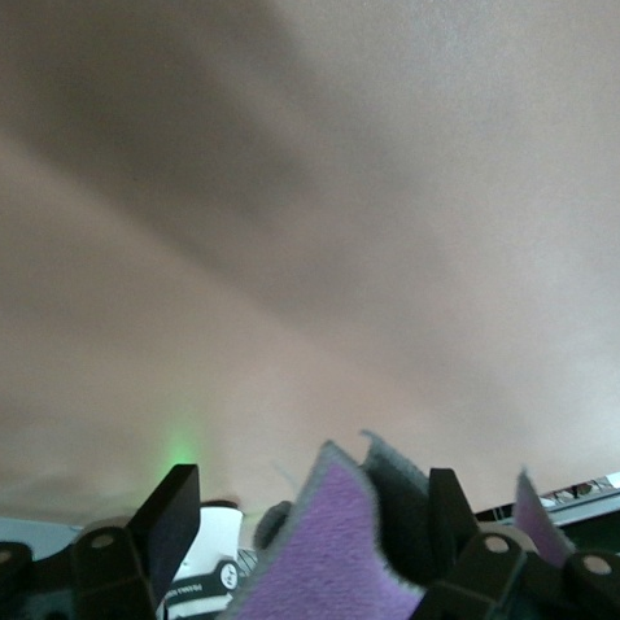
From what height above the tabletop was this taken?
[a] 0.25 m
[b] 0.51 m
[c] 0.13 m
a
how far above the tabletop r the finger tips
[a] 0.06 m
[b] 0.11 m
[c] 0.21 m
c
